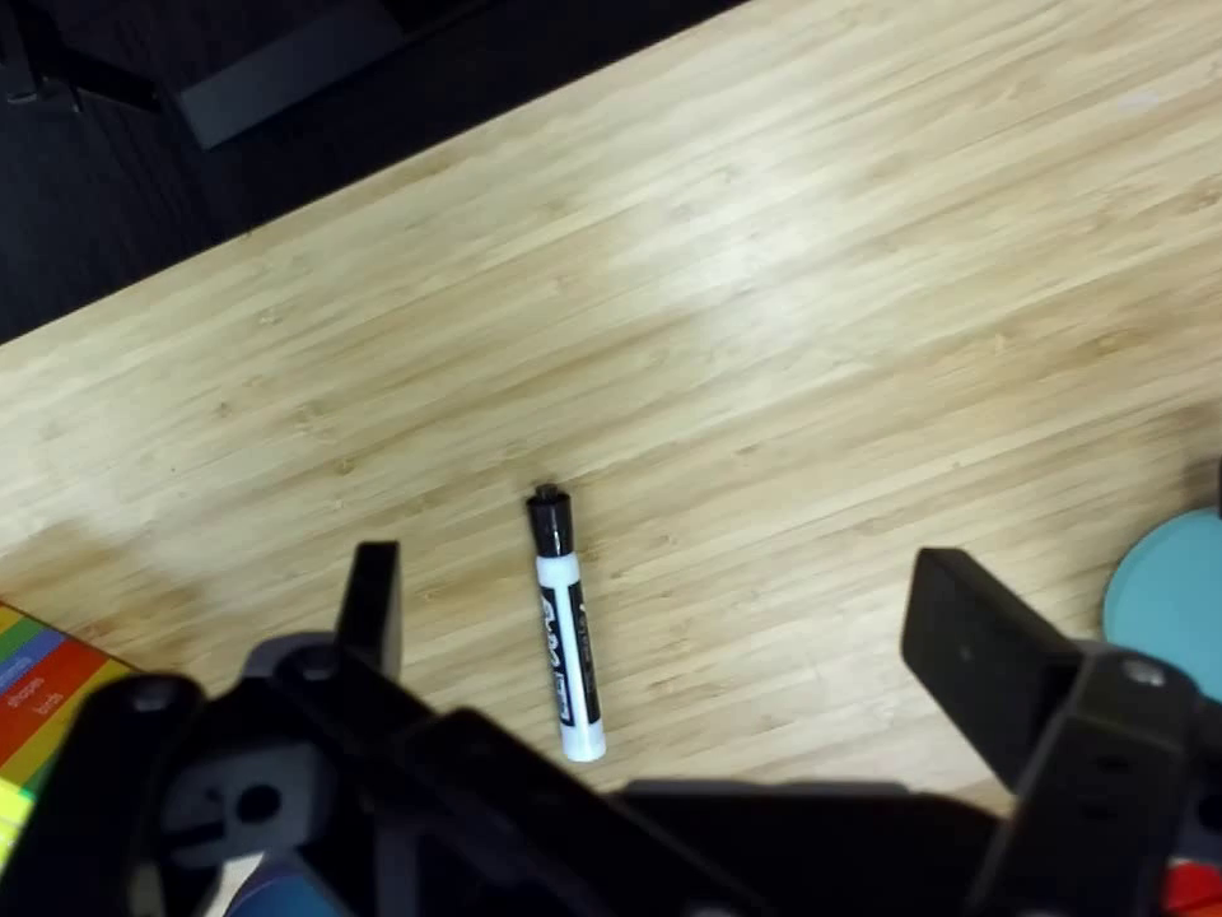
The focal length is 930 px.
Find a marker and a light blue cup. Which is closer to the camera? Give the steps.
Marker: pixel (551, 504), depth ≈ 37.3 cm
Light blue cup: pixel (1202, 603), depth ≈ 33.9 cm
Depths: 33.9 < 37.3
Answer: light blue cup
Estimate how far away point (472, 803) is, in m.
0.09
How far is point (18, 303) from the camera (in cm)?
121.9
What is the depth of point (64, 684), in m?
0.40
